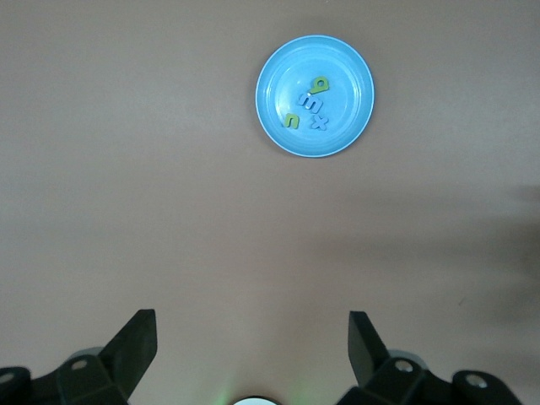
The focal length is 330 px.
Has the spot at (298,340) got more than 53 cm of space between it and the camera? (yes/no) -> yes
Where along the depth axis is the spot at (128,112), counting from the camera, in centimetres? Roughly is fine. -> roughly 59 cm
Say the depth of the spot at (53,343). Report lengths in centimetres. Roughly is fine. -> roughly 69 cm
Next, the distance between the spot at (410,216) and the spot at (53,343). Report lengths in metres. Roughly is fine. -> roughly 0.77 m
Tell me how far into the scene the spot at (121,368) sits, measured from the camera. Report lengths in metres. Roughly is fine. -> roughly 0.12 m
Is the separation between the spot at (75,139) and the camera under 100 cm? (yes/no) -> yes
